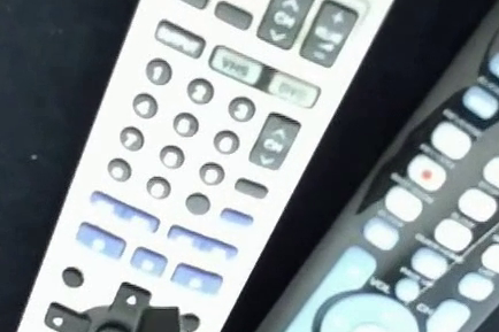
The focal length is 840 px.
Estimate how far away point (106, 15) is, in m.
0.196
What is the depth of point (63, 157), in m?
0.213
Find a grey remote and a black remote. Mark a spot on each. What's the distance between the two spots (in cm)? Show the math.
Grey remote: at (178, 178), depth ≈ 20.5 cm
Black remote: at (447, 233), depth ≈ 20.1 cm
Difference in the image plane ≈ 6.6 cm
Depth difference = 20.5 − 20.1 = 0.4 cm
Distance = √(difference in the image plane² + depth difference²) = √(6.6² + 0.4²) = 6.6 cm
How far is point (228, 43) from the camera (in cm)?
18.7
